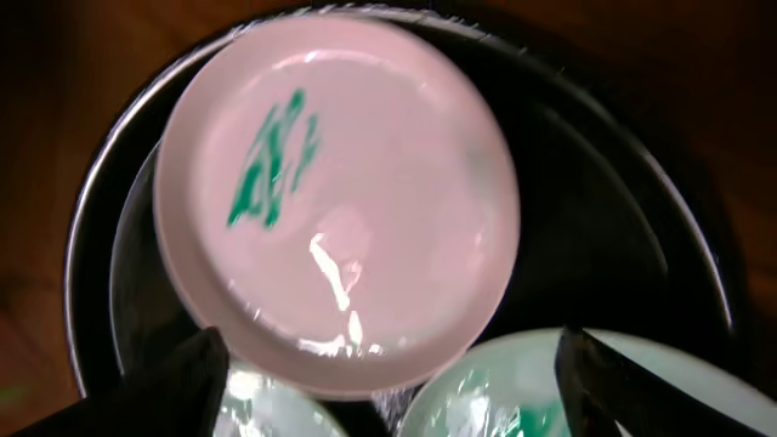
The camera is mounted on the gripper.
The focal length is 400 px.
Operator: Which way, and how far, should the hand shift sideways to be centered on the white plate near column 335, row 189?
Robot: left 25 mm
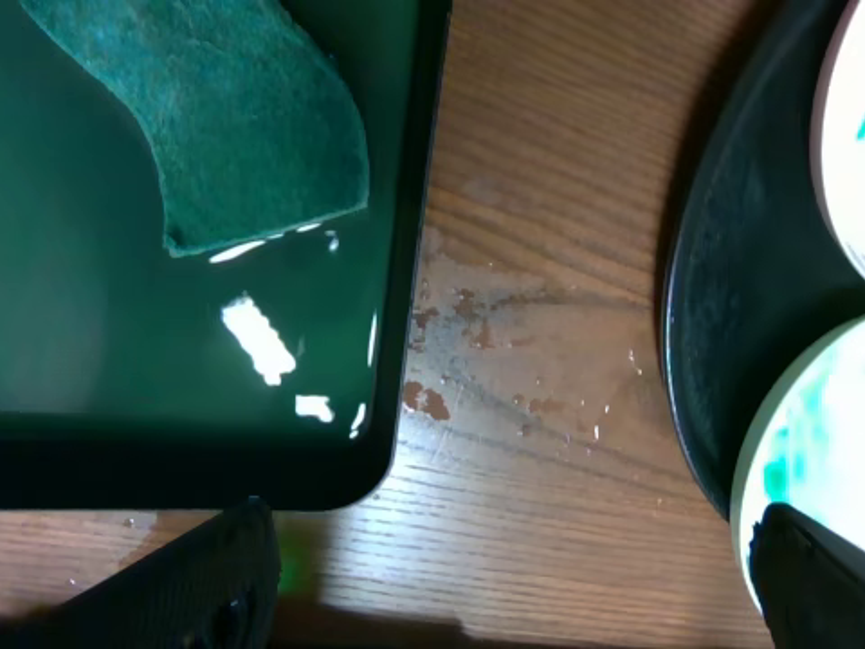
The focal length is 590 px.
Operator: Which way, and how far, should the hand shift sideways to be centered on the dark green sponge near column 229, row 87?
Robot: left 84 mm
